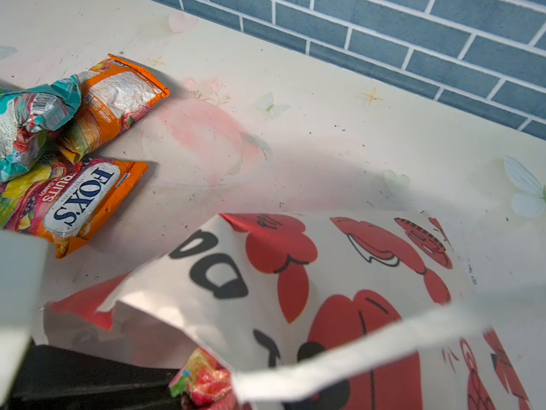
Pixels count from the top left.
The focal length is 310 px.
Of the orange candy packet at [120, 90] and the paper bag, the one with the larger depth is the orange candy packet.
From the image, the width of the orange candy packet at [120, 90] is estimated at thirteen centimetres.
